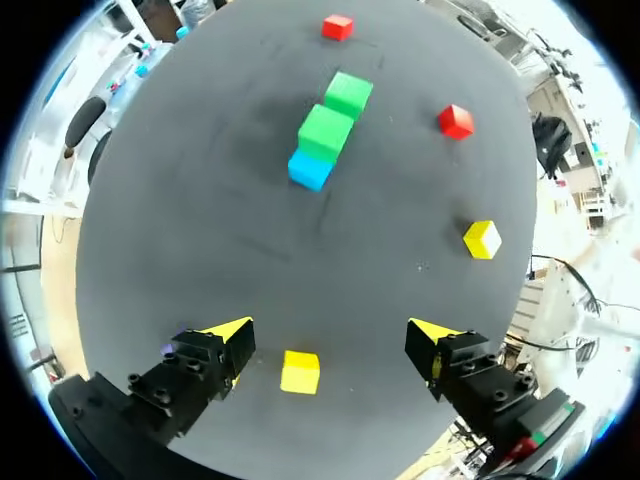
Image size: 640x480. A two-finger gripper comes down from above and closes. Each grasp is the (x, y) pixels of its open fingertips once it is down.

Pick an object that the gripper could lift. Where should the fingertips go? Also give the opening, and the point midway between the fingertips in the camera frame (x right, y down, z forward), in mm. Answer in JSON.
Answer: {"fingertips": [[431, 108], [470, 143]], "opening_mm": 65, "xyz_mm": [149, -144, 194]}

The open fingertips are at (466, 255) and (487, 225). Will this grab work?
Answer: Yes

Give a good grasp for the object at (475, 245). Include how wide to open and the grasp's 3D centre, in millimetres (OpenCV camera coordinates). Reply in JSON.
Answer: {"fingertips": [[462, 215], [490, 262]], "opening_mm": 74, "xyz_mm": [170, -5, 198]}

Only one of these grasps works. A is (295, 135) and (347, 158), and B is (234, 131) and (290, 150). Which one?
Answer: A

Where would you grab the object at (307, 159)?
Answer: [[288, 139], [349, 167]]

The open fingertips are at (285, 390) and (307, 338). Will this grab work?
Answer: Yes

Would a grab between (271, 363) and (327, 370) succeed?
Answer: Yes

